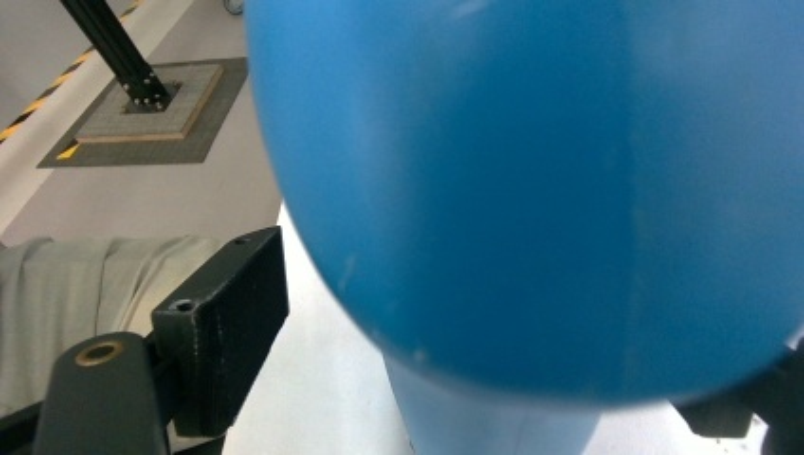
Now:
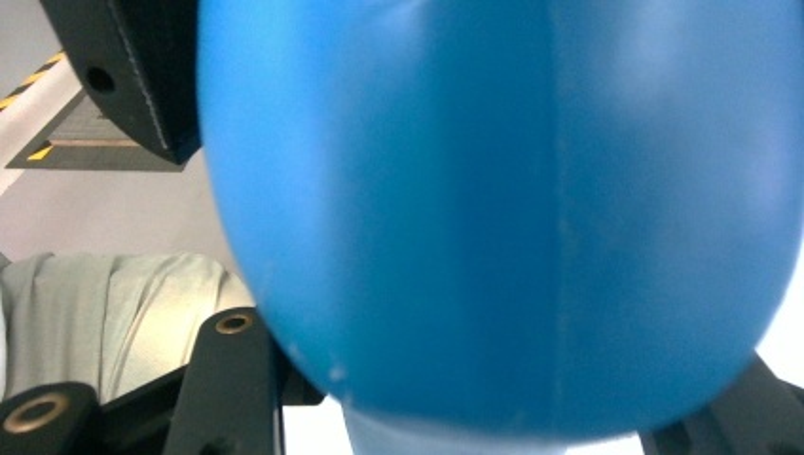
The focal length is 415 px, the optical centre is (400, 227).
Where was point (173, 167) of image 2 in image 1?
[194, 159]
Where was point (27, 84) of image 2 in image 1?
[55, 86]
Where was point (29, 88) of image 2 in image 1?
[56, 89]
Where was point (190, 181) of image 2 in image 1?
[211, 171]
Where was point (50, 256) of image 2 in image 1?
[47, 241]
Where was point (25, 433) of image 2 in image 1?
on the gripper
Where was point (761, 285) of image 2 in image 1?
out of view
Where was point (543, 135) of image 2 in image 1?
moved
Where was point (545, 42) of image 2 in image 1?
moved
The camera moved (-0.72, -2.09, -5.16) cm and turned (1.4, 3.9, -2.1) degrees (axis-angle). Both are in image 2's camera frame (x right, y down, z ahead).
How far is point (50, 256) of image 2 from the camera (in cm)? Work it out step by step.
Same point in image 1: (47, 241)
Lens distortion: small
Corrected for the turn = (47, 241) rotated by (-1.4, -3.9, 2.1) degrees = (-6, 238)
Shift in x = -6 - 50 = -56 px
Pixels from centre = -6 - 400 = -406 px
Depth = (focal length × move right - pixels from centre × move ahead) / shift = (415 × (-0.72) - (-406) × (-5.16)) / (-56) = (-298.8 - 2094.96) / (-56) = -2393.76 / (-56) = 42.7 cm
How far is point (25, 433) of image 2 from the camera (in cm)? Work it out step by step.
Same point in image 1: it moves with the camera, so can't triangulate
Depth by eye ≈ 5.7 cm
